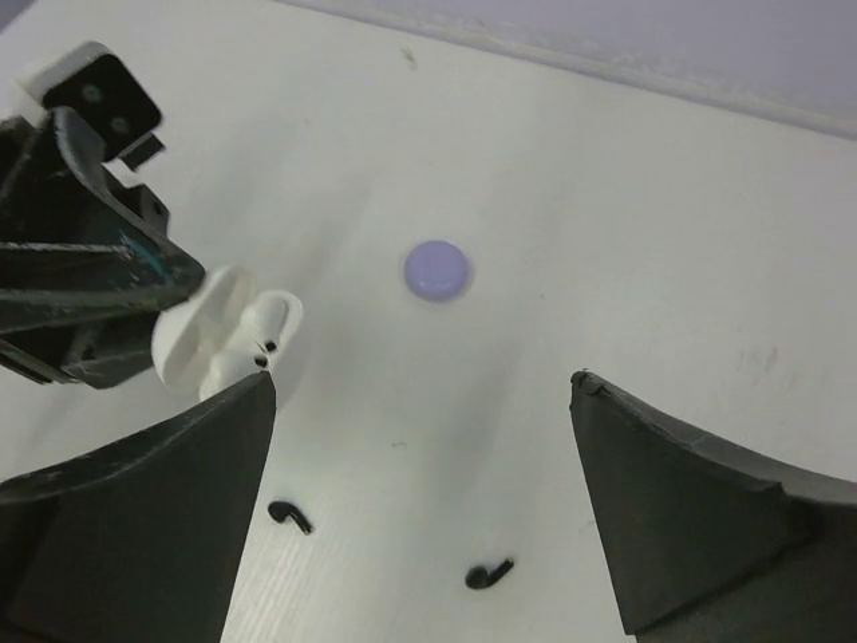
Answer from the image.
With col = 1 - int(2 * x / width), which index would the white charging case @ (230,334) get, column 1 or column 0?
column 1
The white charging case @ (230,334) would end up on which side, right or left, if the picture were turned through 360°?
left
